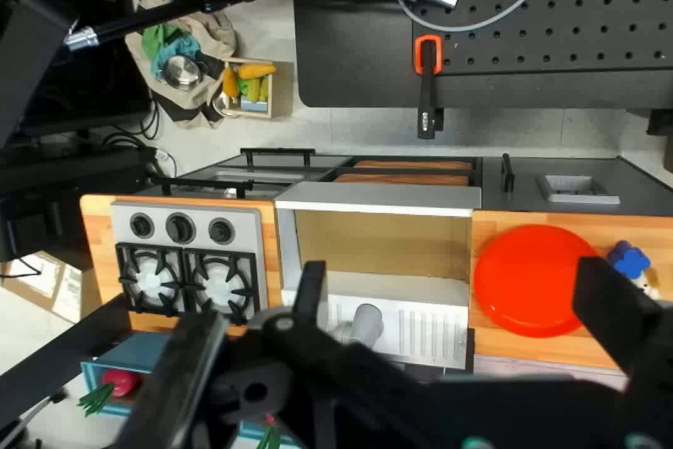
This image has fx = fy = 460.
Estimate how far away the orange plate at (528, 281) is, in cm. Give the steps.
True size ~ 18.7 cm
Edge pixels: (519, 336), (542, 224)
Size in pixels = sqrt((542 - 519)**2 + (336 - 224)**2) = 114 px
Depth = focal length * true size / size in pixels = 460 * 18.7 / 114 = 75.5 cm
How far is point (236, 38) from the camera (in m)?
1.323
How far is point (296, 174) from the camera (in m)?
1.131
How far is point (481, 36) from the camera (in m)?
0.508
